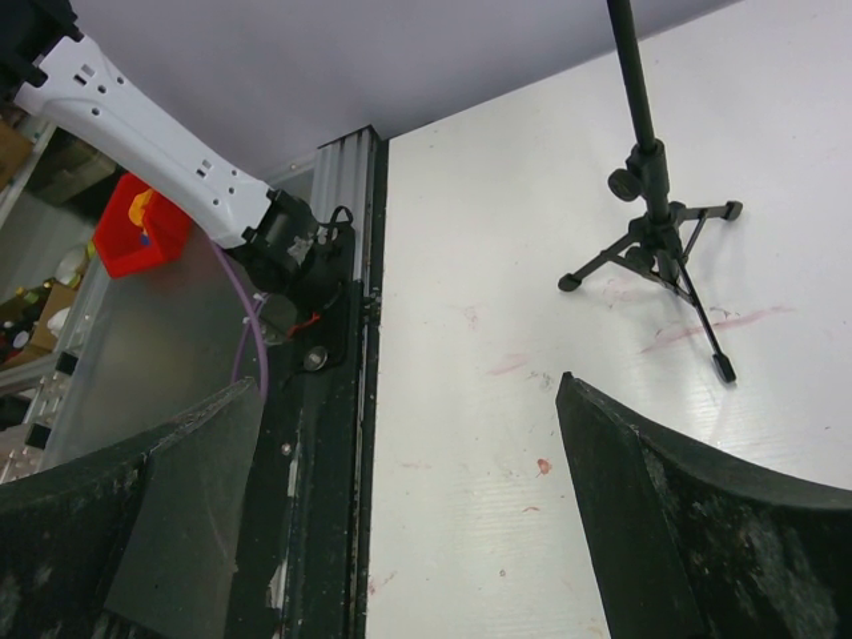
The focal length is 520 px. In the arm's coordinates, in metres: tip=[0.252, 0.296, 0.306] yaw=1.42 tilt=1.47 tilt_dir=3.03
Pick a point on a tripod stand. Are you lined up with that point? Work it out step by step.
Tripod stand: pixel (652, 242)
Spot straight below the gripper: (584, 556)
Offset right in the image ≈ 0.098 m
Offset up in the image ≈ 0.191 m
Image right, in the arm's axes = (cos(yaw), sin(yaw)) = (cos(1.42), sin(1.42)) = (0.150, 0.989)
Image up, in the arm's axes = (-sin(yaw), cos(yaw)) = (-0.989, 0.150)
Move = offset right × image right + offset up × image up = 0.098 × (0.150, 0.989) + 0.191 × (-0.989, 0.150) = (-0.174, 0.126) m
New position = tip + move = (0.252, 0.296) + (-0.174, 0.126) = (0.078, 0.422) m
Distance to move = √((-0.174)² + 0.126²) = 0.215 m
Lined up (within 0.02 m)? 0.215 ≥ 0.02, so no
